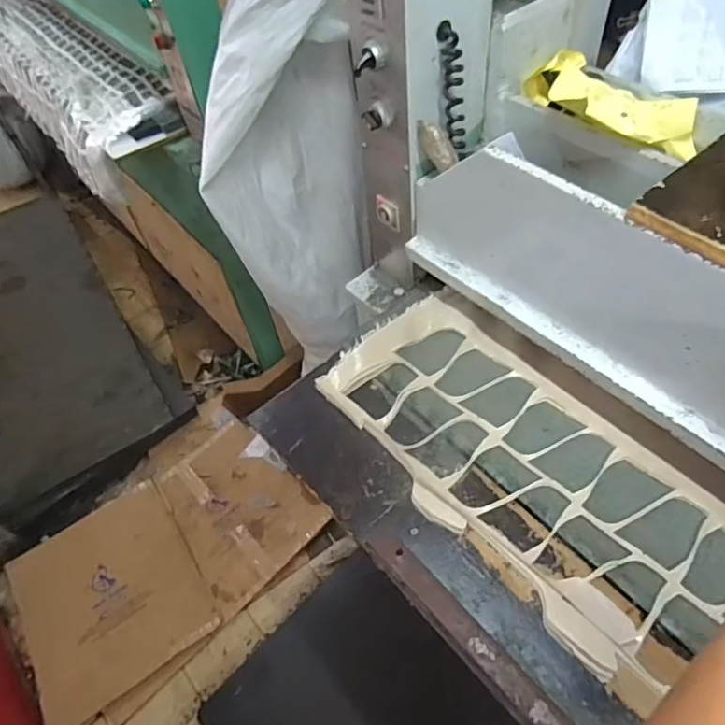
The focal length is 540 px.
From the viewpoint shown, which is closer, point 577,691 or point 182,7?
point 577,691

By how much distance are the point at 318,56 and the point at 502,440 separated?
1.041m

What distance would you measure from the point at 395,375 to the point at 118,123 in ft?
3.487

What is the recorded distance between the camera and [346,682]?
1.420 metres

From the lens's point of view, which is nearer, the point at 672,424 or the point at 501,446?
the point at 672,424

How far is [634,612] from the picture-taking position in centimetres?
58.6

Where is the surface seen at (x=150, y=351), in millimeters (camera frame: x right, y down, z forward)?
(-854, -53, 2274)

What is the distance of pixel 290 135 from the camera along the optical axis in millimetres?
1292

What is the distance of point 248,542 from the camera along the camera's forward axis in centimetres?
176.6

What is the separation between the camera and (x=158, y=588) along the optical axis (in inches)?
67.85

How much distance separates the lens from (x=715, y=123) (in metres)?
0.657

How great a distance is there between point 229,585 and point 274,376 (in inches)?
27.15

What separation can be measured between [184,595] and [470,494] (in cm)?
131.5

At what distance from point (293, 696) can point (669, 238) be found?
1.416 metres

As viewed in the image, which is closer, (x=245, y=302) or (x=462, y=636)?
(x=462, y=636)

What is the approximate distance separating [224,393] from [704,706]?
1.921 meters

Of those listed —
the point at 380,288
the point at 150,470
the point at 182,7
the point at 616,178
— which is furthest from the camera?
the point at 150,470

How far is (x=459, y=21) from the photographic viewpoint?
650 millimetres

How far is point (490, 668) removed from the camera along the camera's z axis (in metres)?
0.552

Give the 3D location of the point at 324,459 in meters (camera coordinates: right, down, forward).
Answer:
(-0.049, 0.132, 0.767)

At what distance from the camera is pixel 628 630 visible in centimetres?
56.5

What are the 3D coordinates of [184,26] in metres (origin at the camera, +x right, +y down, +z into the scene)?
(-0.362, -0.695, 1.102)

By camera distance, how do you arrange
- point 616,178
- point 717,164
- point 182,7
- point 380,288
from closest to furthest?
point 717,164 → point 616,178 → point 380,288 → point 182,7
